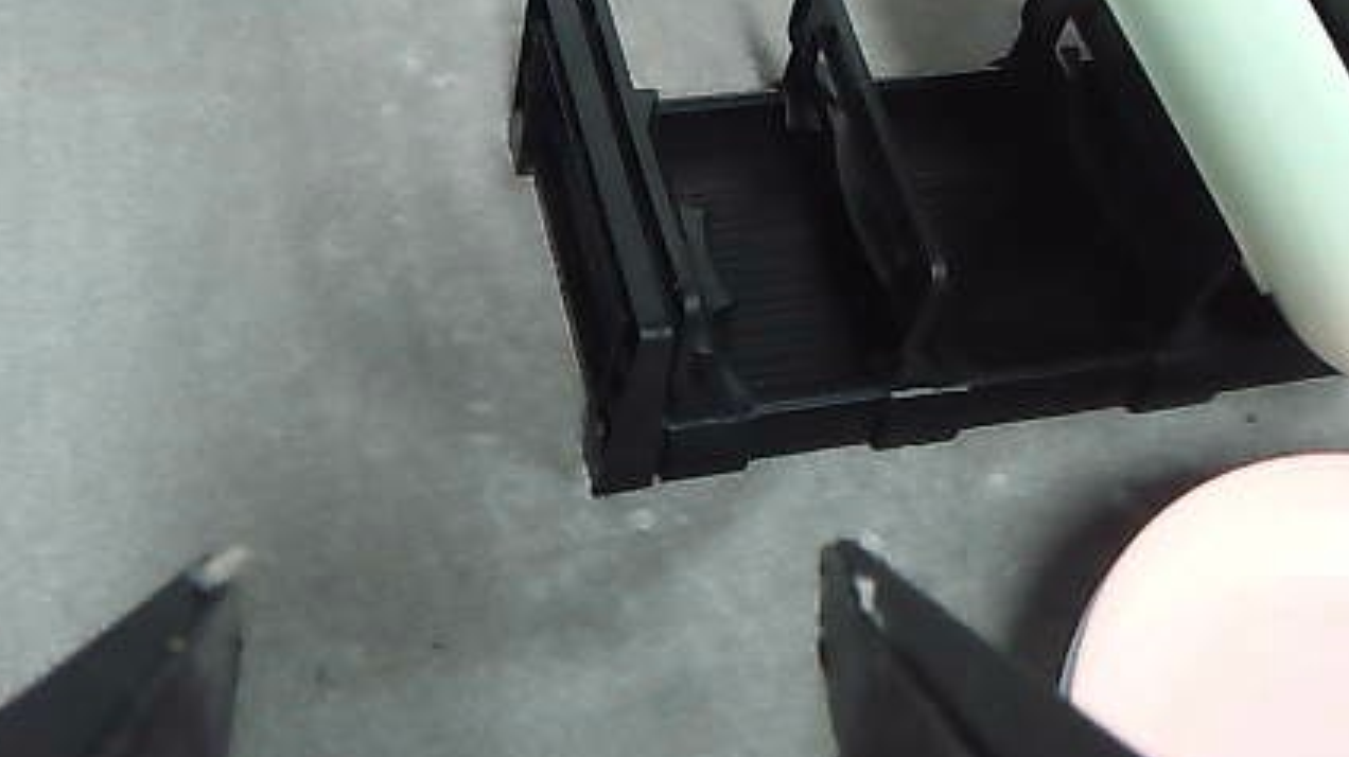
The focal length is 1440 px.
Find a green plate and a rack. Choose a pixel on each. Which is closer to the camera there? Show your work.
Green plate: pixel (1226, 87), depth: about 29.7 cm
Rack: pixel (860, 249), depth: about 40.6 cm
Depths: 29.7 < 40.6
Closer: green plate
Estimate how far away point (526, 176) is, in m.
0.44
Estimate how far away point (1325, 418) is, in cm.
41.6
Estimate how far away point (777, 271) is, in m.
0.42
